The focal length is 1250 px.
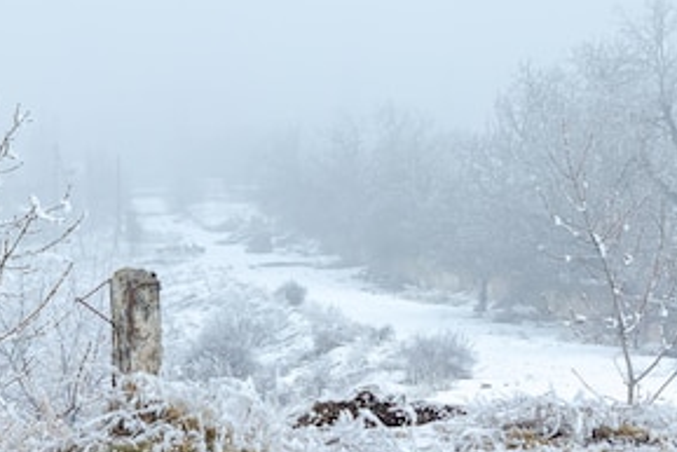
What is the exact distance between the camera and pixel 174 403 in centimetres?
699

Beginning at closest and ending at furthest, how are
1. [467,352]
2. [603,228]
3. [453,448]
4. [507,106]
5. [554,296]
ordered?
[453,448] → [603,228] → [467,352] → [554,296] → [507,106]

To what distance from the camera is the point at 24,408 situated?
1350 centimetres

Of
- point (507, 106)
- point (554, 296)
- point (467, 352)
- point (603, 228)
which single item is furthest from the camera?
point (507, 106)

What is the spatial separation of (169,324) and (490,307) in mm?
15006

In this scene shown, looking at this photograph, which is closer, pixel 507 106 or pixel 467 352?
pixel 467 352

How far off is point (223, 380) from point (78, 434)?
847mm

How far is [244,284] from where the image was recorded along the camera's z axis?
6570 centimetres

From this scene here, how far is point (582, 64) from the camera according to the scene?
5704 cm

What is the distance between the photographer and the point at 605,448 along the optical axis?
6.97 m

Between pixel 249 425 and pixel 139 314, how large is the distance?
1.09 m

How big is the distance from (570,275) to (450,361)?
13.4 metres

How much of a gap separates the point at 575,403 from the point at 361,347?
39.1 m

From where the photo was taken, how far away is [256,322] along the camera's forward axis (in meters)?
50.4

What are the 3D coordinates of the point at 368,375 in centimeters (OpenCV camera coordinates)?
(98, 471, 3967)

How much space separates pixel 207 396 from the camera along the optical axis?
7.01 m

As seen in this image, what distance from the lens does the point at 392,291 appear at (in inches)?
2765

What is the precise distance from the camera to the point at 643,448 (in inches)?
262

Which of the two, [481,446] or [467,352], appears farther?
[467,352]

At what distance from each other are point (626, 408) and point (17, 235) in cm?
522

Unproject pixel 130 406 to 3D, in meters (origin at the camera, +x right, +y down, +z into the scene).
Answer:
(-1.13, 0.98, 6.98)

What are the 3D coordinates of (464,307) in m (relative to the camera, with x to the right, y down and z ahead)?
(6.11, 3.94, 60.21)

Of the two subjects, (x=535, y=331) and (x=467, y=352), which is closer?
(x=467, y=352)
